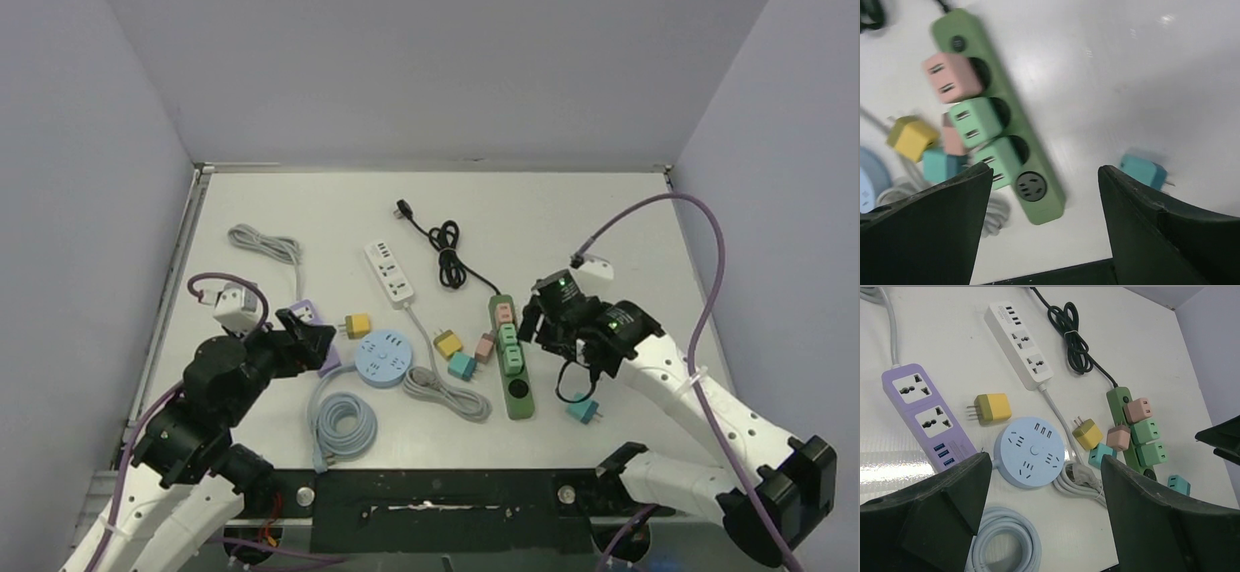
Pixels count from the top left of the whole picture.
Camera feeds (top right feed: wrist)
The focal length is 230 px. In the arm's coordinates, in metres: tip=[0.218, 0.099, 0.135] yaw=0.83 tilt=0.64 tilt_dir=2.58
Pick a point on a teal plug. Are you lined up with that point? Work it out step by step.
Teal plug: at (1143, 171)
Where the gripper would land if lowered vertically: (1061, 131)
Offset right in the picture ≈ 0.091 m
Offset up in the picture ≈ -0.035 m
Picture right, in the arm's axes = (cos(yaw), sin(yaw)) = (cos(0.83), sin(0.83)) = (0.675, 0.738)
Picture up, in the arm's axes = (-sin(yaw), cos(yaw)) = (-0.738, 0.675)
Move = offset right · picture right + offset up · picture up = 0.091 · (0.675, 0.738) + (-0.035) · (-0.738, 0.675) = (0.087, 0.044) m
Goal = tip + move = (0.218, 0.099) + (0.087, 0.044) = (0.305, 0.143) m
Distance to move = √(0.087² + 0.044²) = 0.097 m
Lined up (within 0.02 m)? 0.097 ≥ 0.02, so no
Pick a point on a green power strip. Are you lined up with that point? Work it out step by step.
Green power strip: at (1048, 204)
Where the gripper would land if lowered vertically: (1061, 131)
Offset right in the picture ≈ -0.009 m
Offset up in the picture ≈ -0.080 m
Picture right, in the arm's axes = (cos(yaw), sin(yaw)) = (cos(0.83), sin(0.83)) = (0.675, 0.738)
Picture up, in the arm's axes = (-sin(yaw), cos(yaw)) = (-0.738, 0.675)
Move = offset right · picture right + offset up · picture up = -0.009 · (0.675, 0.738) + (-0.080) · (-0.738, 0.675) = (0.053, -0.061) m
Goal = tip + move = (0.218, 0.099) + (0.053, -0.061) = (0.271, 0.038) m
Distance to move = √(0.053² + (-0.061)²) = 0.081 m
Lined up (within 0.02 m)? 0.081 ≥ 0.02, so no
